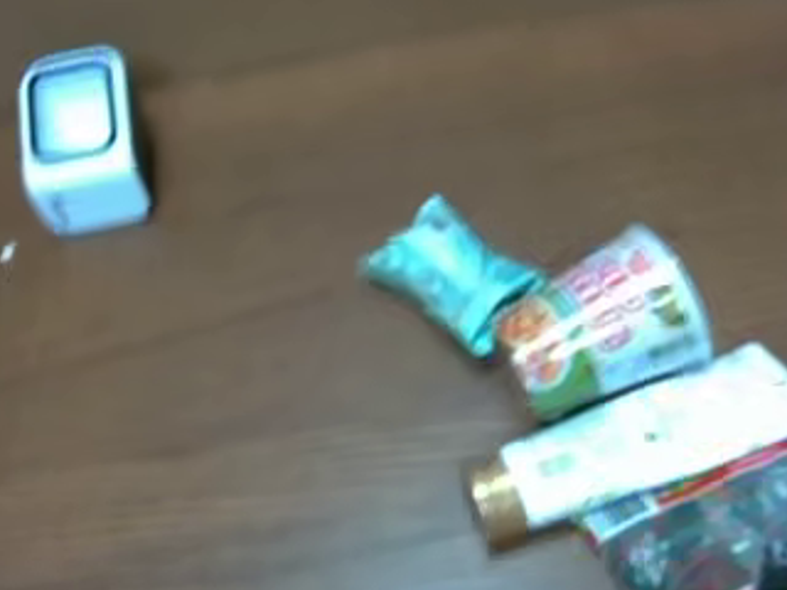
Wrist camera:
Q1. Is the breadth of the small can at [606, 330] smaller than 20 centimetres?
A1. yes

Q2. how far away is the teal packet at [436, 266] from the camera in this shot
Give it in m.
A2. 0.549

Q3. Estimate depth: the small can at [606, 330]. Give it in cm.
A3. 46.0

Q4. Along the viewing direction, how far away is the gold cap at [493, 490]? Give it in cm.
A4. 46.2

